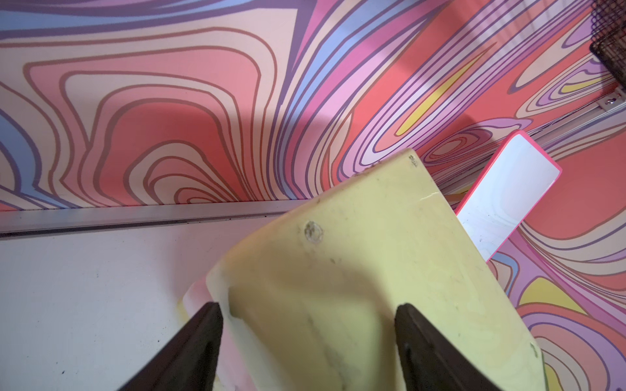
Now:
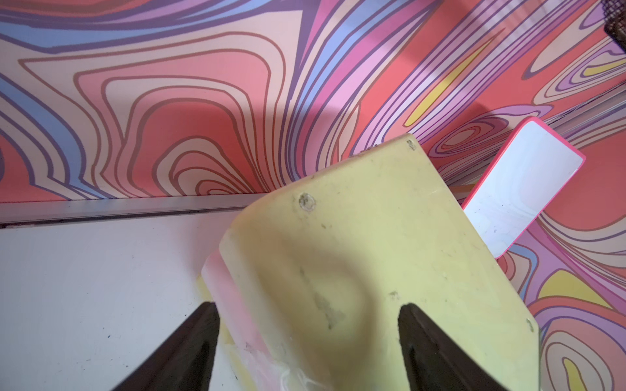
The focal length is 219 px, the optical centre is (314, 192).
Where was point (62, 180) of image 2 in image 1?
[11, 187]
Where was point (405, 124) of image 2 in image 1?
[396, 134]
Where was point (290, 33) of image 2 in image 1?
[282, 33]
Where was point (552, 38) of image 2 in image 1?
[537, 55]
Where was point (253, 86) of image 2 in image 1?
[240, 89]
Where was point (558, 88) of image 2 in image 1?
[538, 103]
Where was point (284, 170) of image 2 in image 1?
[272, 179]
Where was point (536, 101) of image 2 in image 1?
[518, 114]
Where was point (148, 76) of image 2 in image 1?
[118, 72]
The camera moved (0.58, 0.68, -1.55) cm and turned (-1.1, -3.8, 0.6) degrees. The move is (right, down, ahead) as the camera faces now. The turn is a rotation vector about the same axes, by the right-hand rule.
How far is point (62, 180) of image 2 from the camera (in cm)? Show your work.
Match in image 1: (11, 187)
Lens distortion: small
Without the rotation = (11, 187) rotated by (1.1, 3.8, -0.6) degrees = (50, 186)
Parallax in x = 50 - 62 = -12 px
Pixels from centre = 50 - 314 = -264 px
Depth = (focal length * move right - pixels from centre * move ahead) / parallax = (219 * 0.58 - (-264) * (-1.55)) / (-12) = (127.02 - 409.2) / (-12) = -282.18 / (-12) = 23.5 cm
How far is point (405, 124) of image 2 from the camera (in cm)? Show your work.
Match in image 1: (396, 134)
Lens distortion: small
Without the rotation = (396, 134) rotated by (1.1, 3.8, -0.6) degrees = (413, 127)
Parallax in x = 413 - 405 = 8 px, too small to triangulate
Depth ~ 35.5 cm
